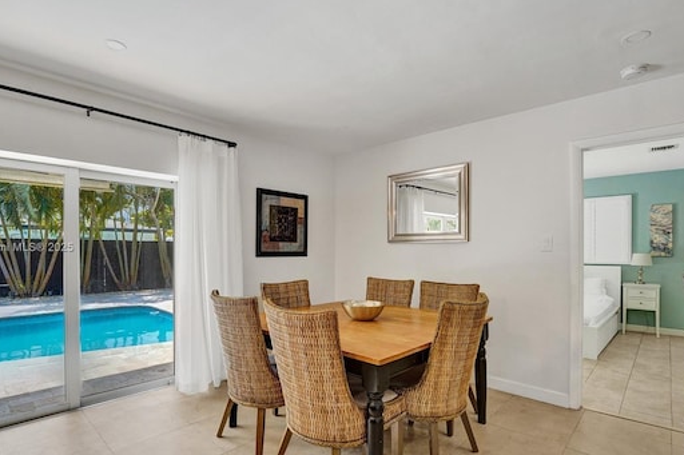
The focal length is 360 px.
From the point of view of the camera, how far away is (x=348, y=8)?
73.8 inches

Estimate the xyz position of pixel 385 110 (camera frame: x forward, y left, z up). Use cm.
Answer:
(322, -37, 100)

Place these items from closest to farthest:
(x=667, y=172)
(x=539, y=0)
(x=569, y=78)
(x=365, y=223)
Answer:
(x=539, y=0) → (x=569, y=78) → (x=365, y=223) → (x=667, y=172)

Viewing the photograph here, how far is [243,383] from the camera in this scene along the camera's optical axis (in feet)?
6.98

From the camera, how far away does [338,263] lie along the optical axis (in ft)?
15.3

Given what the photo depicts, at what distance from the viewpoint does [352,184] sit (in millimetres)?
4565

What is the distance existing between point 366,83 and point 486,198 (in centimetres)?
159

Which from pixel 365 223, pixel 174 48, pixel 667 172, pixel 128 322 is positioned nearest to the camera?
pixel 174 48

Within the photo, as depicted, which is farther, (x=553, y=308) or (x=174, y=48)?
(x=553, y=308)

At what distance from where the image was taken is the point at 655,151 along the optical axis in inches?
178

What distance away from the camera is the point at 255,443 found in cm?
214

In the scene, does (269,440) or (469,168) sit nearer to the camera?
(269,440)

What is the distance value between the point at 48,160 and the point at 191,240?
3.80 feet

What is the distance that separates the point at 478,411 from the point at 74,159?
3.49m

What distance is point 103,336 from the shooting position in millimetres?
3030

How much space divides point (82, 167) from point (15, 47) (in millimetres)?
917

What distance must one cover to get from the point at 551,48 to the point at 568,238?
4.81 ft

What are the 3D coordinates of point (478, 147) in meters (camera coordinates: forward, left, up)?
(3.53, -1.28, 0.74)

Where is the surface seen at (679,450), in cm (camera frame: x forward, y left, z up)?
(228, -211, -140)

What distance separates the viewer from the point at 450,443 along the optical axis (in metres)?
2.32

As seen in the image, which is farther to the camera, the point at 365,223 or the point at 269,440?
the point at 365,223

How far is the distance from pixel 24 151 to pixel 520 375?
4.20 m

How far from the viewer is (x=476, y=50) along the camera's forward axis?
2.28m
